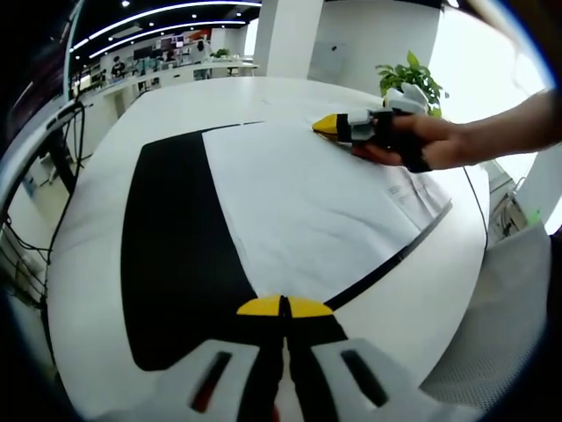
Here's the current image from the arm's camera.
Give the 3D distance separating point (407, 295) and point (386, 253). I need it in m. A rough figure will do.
About 0.05 m, straight-line.

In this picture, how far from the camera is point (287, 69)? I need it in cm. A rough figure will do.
Close to 220 cm.

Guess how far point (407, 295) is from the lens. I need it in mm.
It's about 131 mm away.

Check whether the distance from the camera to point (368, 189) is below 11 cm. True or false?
False

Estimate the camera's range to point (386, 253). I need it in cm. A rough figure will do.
Point (386, 253) sits about 15 cm away.

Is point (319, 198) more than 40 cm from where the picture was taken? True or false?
False

